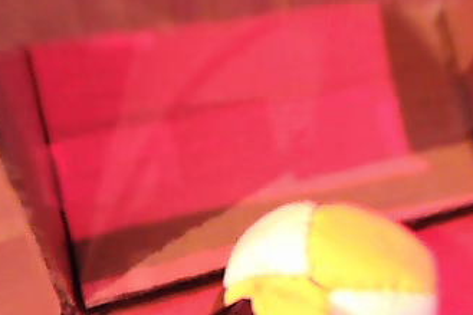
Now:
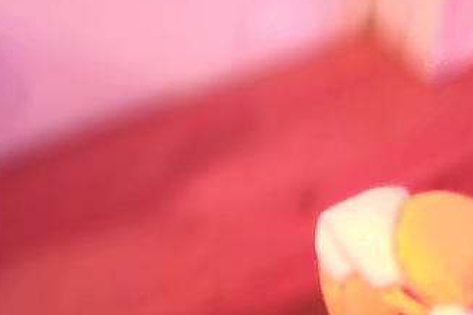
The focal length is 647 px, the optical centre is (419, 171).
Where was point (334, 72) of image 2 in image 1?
out of view
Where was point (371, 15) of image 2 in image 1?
out of view
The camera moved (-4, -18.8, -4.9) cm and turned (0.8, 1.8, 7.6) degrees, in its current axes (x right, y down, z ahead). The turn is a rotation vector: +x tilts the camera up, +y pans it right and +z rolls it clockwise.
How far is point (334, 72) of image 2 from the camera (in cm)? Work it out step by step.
In image 1: out of view, so can't triangulate
Depth ≈ 58.7 cm
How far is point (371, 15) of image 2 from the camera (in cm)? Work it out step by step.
In image 1: out of view, so can't triangulate
Depth ≈ 64.3 cm
